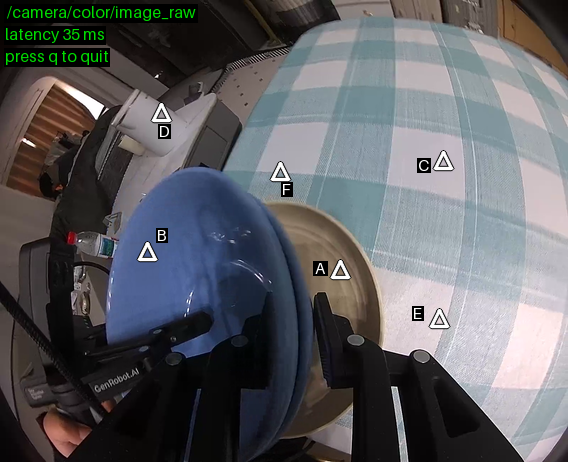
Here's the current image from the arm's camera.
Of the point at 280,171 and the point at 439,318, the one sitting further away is the point at 280,171.
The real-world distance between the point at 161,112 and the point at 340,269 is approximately 64.1 centimetres.
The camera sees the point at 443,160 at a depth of 15.3 centimetres.
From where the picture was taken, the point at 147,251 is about 13.6 centimetres away.
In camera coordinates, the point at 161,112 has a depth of 44.6 centimetres.
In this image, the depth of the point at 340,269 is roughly 15.8 centimetres.
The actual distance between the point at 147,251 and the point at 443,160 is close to 26.0 centimetres.
